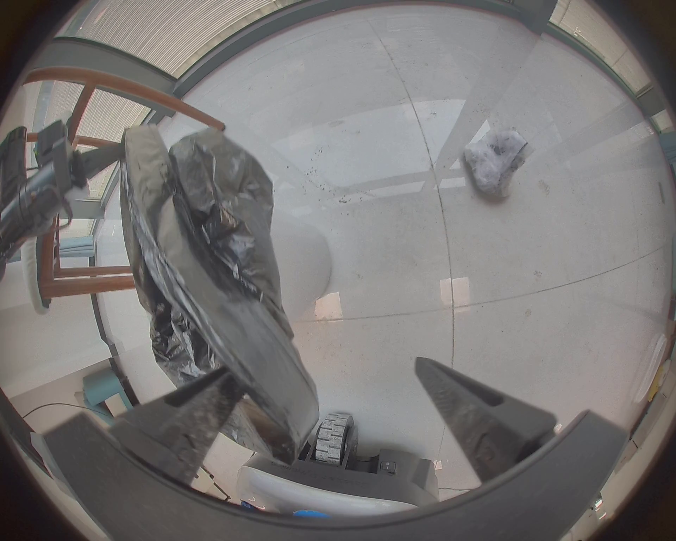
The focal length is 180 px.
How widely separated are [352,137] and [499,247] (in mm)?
348

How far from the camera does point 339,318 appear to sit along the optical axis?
0.352 m

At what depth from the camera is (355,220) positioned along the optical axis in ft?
1.076

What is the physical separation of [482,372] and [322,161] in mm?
536

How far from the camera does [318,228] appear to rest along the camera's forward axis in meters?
0.347

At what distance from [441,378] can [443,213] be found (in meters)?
0.298

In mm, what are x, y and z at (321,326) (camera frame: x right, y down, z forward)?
(-32, 112, 363)

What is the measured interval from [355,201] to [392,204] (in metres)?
0.069

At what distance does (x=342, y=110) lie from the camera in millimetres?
308

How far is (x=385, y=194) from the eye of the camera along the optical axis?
30.9cm

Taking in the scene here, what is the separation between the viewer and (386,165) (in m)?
0.302

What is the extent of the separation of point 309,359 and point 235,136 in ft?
1.945

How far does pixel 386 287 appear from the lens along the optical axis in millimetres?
324

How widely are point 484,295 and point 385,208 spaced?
0.245 meters

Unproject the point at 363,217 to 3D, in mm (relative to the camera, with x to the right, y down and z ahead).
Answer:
(47, -99, 324)

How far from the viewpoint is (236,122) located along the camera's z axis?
0.372m

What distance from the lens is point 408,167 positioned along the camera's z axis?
293 millimetres

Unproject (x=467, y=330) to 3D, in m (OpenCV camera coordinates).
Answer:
(0.244, 0.111, 0.288)
